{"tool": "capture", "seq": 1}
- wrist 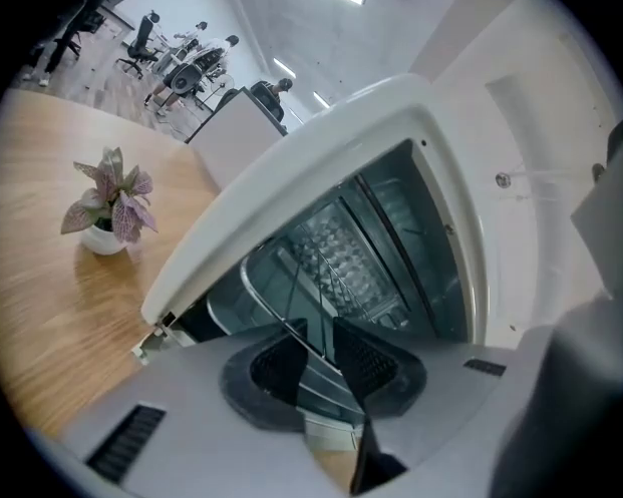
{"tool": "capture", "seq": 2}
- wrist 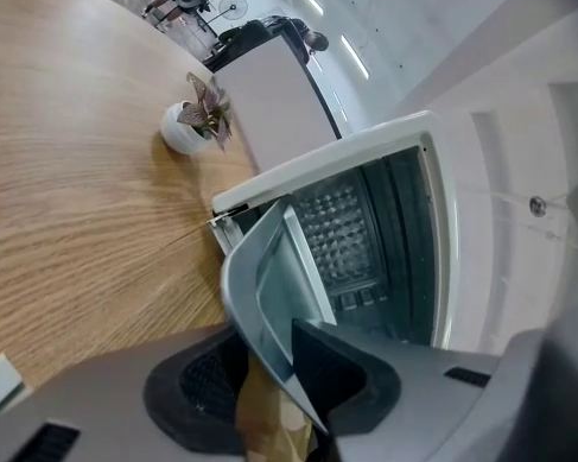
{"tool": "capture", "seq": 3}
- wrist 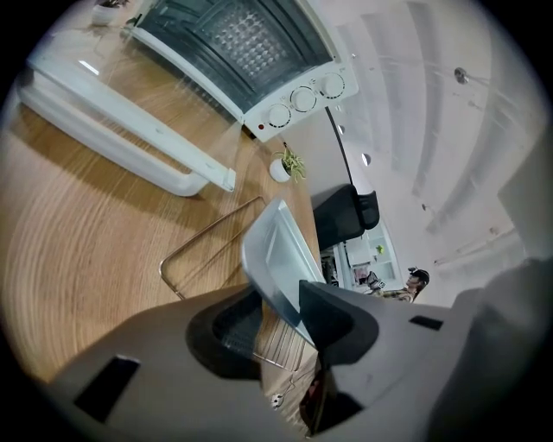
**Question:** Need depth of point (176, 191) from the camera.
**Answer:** 0.113 meters.

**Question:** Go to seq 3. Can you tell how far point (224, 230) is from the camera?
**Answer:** 0.162 meters.

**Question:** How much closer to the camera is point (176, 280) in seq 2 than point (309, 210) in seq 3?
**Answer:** 0.413 meters.

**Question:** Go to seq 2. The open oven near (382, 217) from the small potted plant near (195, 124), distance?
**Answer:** 0.359 meters.

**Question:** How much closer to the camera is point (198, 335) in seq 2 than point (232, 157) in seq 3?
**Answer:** 0.150 meters.

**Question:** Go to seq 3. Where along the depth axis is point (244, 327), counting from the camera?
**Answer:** 0.067 meters.

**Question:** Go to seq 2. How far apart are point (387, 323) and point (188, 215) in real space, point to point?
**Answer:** 0.393 meters.

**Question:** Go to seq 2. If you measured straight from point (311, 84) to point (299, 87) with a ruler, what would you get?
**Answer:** 0.033 meters.

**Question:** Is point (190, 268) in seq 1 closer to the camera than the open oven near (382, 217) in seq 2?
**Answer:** Yes.

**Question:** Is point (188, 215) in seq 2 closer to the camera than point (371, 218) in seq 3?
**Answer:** Yes.

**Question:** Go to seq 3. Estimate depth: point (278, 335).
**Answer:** 0.173 meters.

